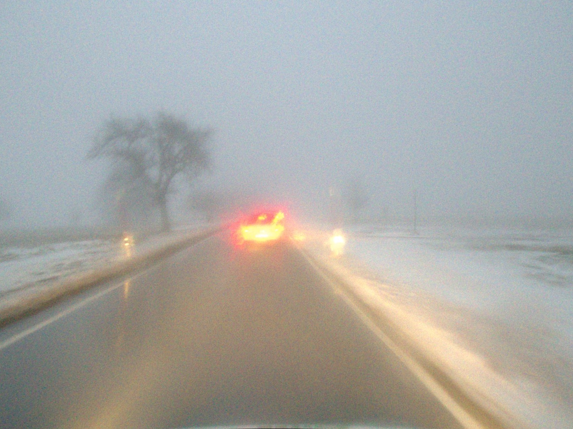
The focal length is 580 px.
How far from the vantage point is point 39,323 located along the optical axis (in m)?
7.84

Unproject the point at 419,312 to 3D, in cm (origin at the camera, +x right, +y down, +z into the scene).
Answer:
(200, 142, 877)

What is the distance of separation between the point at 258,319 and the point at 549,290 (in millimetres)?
7020

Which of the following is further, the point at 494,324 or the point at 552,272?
the point at 552,272

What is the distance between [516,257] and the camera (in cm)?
1900

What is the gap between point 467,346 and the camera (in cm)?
682

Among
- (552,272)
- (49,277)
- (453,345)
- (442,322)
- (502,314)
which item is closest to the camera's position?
(453,345)

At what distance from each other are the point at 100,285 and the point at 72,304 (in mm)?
2212

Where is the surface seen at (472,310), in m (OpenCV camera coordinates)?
(2.93, 1.45, 9.22)

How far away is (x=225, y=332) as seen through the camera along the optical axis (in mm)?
7388

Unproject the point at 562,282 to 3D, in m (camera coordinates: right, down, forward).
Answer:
(6.27, 1.48, 13.29)

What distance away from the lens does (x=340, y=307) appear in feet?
30.7

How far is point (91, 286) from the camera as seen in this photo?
1170cm

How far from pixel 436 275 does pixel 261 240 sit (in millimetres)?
10732

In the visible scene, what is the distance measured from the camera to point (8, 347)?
254 inches

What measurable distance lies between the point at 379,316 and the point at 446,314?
0.98 meters

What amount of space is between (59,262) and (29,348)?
1216 centimetres

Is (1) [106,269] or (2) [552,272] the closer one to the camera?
(1) [106,269]

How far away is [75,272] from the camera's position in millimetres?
14451

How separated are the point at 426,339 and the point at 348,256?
1144 cm

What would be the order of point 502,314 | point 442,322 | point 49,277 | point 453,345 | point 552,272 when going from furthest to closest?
point 552,272
point 49,277
point 502,314
point 442,322
point 453,345

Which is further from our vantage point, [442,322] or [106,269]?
[106,269]

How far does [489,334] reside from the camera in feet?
24.2
